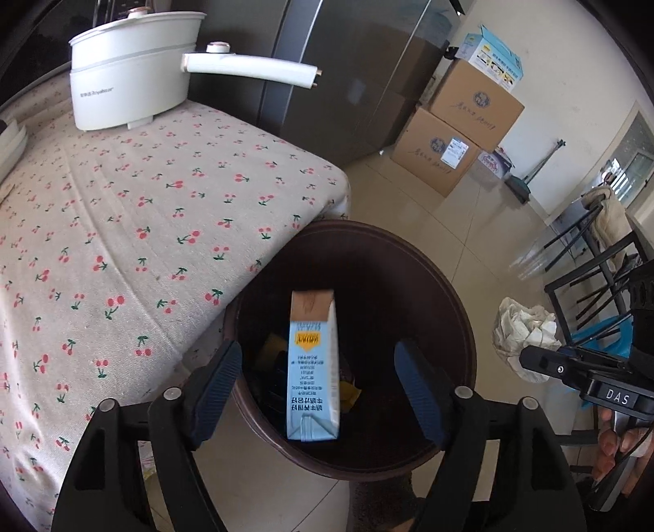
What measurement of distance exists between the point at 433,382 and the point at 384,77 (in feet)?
2.595

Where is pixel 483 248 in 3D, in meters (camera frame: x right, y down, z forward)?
(0.729, -0.123, 0.940)

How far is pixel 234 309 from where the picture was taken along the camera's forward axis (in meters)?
0.179

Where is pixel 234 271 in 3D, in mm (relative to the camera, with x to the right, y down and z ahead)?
(-60, -3, 168)

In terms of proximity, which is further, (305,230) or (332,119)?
(332,119)

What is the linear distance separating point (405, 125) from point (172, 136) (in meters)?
1.134

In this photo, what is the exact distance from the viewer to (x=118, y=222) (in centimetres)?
15.8

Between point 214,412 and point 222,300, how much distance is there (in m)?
0.093

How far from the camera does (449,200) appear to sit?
1056 millimetres

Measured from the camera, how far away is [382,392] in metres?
0.370

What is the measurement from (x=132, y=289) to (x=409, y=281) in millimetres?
299

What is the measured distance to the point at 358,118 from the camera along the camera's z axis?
635mm

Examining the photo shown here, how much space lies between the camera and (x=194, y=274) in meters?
0.156

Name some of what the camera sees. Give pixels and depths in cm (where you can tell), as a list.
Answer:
- blue milk carton (312, 368)
- dark brown bin (457, 310): 26.5 cm

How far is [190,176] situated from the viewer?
0.694 feet

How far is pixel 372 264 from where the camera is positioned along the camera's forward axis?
0.318m

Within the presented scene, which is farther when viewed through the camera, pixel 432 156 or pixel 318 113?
pixel 432 156

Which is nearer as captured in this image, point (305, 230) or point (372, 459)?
point (372, 459)
